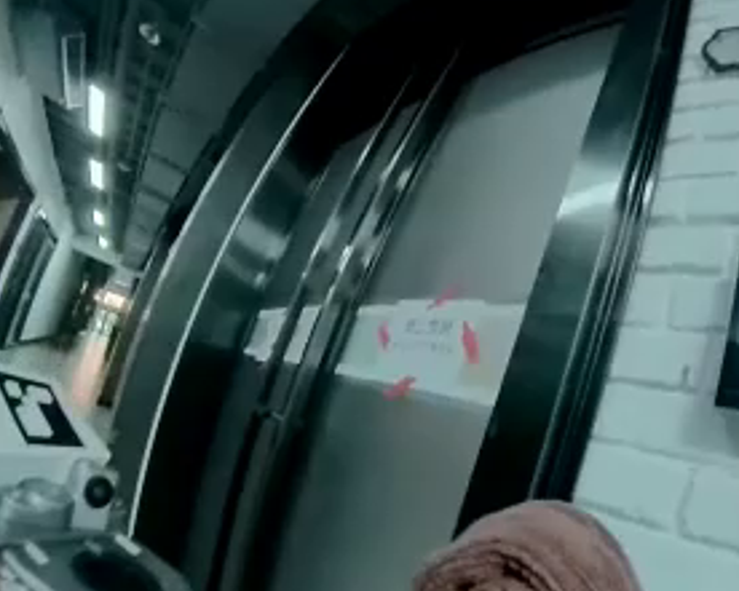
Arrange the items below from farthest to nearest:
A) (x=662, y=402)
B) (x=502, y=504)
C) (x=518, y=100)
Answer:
(x=518, y=100), (x=502, y=504), (x=662, y=402)

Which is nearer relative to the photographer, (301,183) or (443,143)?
(443,143)

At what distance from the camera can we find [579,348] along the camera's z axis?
1.145ft

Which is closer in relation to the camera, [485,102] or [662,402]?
[662,402]

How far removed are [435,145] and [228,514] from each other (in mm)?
1344

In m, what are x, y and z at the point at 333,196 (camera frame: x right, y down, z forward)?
(-0.163, -0.428, 1.884)

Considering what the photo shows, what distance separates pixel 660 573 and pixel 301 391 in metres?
1.019

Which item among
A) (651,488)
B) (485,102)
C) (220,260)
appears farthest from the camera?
(220,260)

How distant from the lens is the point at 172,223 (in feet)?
16.022

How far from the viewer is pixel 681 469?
244 millimetres

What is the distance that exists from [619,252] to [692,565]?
1.050 feet

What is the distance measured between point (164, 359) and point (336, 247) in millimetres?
1189

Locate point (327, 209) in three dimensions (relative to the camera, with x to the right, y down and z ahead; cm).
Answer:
(-18.1, -36.3, 184.9)

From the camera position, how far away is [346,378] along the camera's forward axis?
1106 mm

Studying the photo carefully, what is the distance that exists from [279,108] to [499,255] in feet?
6.955

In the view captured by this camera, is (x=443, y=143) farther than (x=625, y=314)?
Yes

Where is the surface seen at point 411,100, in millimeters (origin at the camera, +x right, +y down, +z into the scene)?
(120, -740, 1560)

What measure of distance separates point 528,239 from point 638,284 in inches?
16.89

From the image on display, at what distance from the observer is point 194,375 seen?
1.968 m

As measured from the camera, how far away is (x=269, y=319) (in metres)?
1.820

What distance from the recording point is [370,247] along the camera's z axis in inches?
50.79

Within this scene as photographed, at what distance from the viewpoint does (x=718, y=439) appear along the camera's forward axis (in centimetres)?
23.0

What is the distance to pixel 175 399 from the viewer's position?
1.935m
